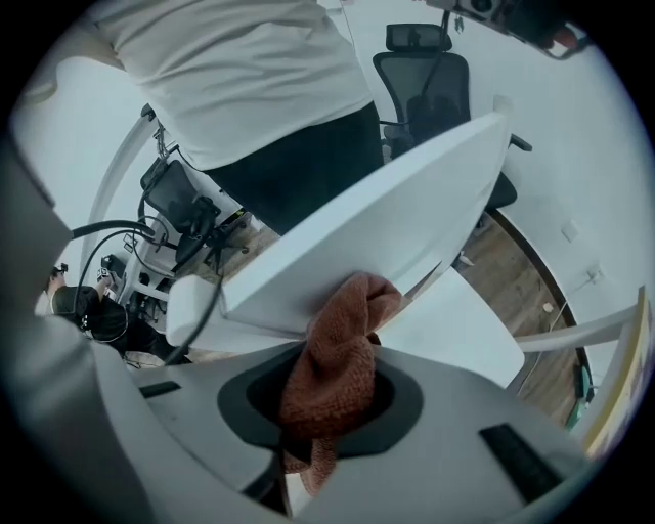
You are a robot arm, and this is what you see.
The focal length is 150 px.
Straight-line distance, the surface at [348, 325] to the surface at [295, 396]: 2 in.
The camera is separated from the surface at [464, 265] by 28 in.
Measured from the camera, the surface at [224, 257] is 55 in away.
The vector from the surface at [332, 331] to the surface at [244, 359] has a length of 2 in.
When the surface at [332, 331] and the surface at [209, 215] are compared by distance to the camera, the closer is the surface at [332, 331].
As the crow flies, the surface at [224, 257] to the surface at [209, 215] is 20 in.
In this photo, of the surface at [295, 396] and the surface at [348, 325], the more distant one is the surface at [348, 325].
